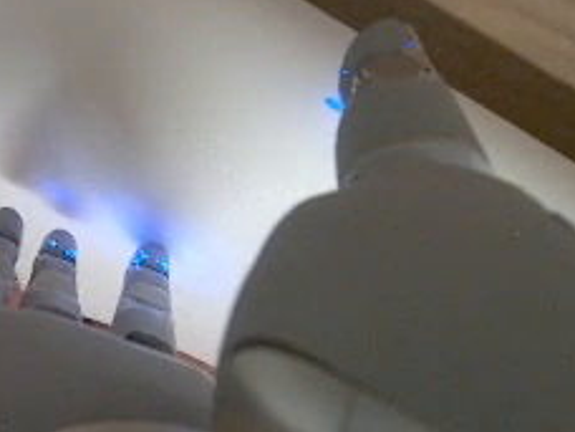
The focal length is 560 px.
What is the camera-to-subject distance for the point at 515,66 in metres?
0.191

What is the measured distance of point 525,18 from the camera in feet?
0.584

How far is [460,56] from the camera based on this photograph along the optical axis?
195 millimetres

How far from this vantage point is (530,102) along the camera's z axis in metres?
0.199
